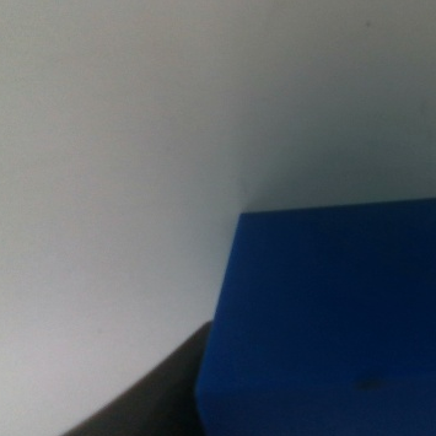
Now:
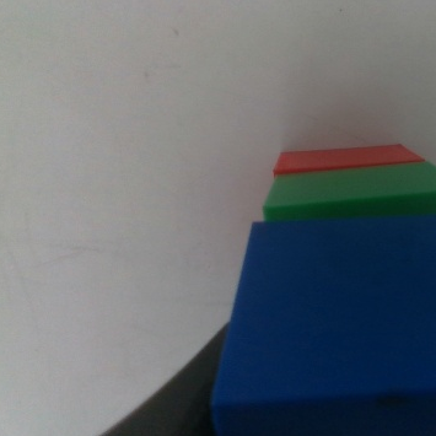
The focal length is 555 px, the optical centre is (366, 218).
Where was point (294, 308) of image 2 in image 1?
on the gripper
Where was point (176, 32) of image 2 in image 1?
out of view
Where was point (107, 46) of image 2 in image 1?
out of view
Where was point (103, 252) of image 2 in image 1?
out of view
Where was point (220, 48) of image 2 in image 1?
out of view
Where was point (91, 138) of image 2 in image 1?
out of view
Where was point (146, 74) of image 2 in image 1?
out of view
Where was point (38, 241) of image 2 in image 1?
out of view
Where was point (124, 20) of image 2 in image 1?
out of view
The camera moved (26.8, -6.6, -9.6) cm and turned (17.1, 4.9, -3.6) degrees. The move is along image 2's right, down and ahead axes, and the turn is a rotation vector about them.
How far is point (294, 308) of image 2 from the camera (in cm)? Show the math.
In image 1: it moves with the camera, so can't triangulate
Depth by eye ≈ 10.7 cm
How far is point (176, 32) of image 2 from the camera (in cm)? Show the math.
In image 1: out of view, so can't triangulate
Depth by eye ≈ 20.9 cm
